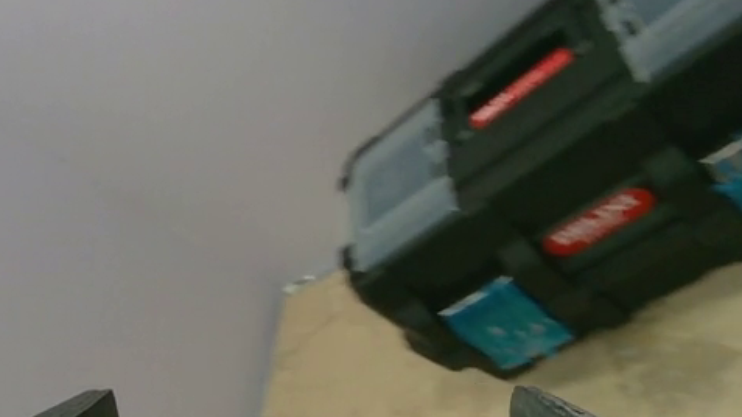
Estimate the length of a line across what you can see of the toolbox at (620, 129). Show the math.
Physical span ≈ 24.4 cm
Endpoints: (528, 16), (729, 262)
Span in pixels = √((729 − 528)² + (262 − 16)²) = 318 px
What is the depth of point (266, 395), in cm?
97.3
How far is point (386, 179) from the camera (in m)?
0.591
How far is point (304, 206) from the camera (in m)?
0.896
